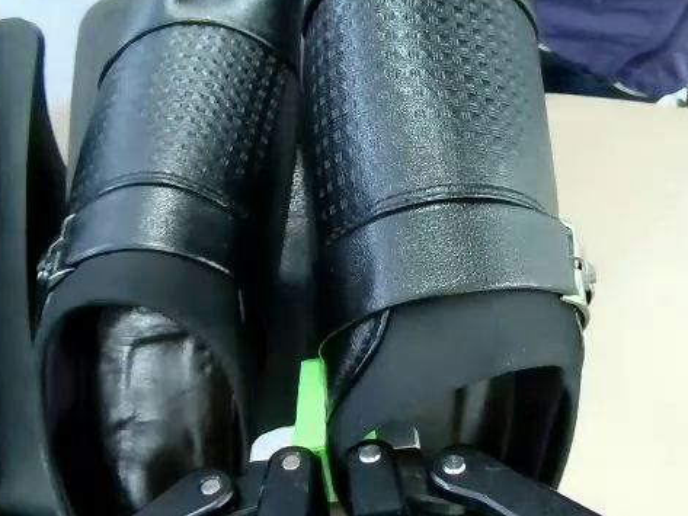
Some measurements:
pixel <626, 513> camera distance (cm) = 30.4
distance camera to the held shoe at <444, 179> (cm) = 11.4
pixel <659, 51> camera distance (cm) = 34.4
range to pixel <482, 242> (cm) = 10.9
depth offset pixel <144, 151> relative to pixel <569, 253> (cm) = 3.2
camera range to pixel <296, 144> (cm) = 18.5
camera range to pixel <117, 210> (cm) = 14.0
